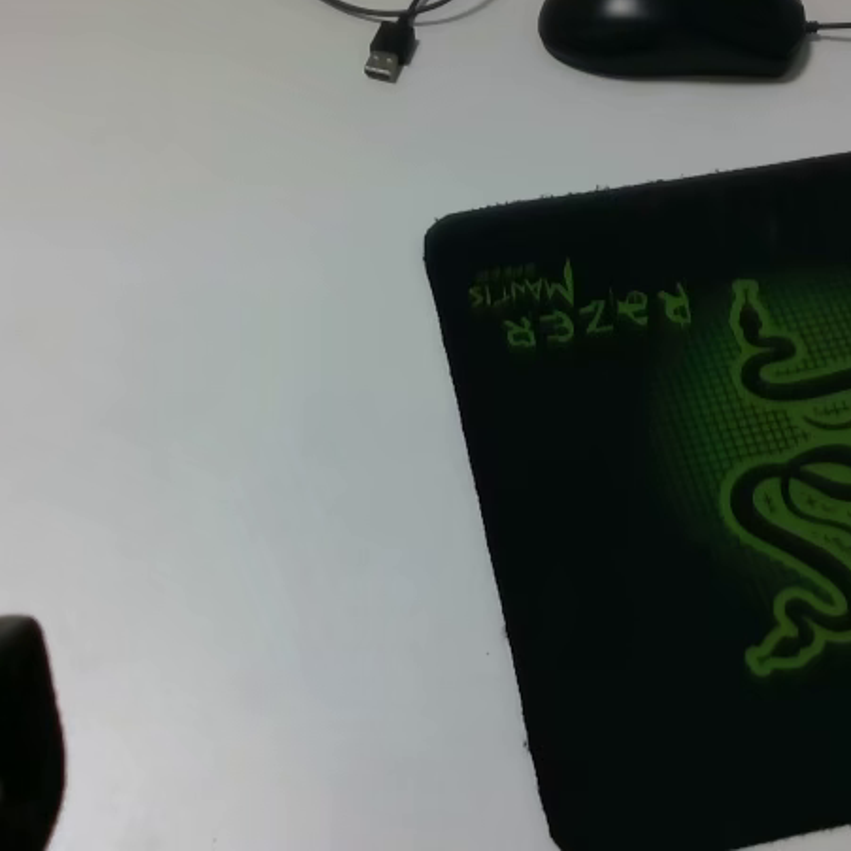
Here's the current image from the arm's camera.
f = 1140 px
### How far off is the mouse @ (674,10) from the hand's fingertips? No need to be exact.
40 cm

